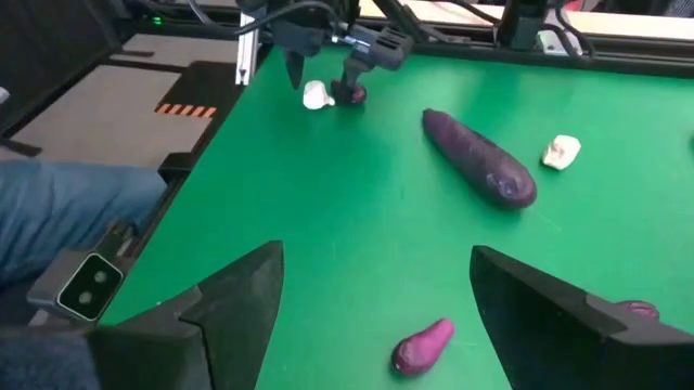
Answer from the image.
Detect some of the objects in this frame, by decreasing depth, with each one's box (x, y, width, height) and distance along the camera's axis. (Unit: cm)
- small purple eggplant: [423, 109, 114, 100]; 32.1 cm
- small purple eggplant: [393, 318, 61, 57]; 23.9 cm

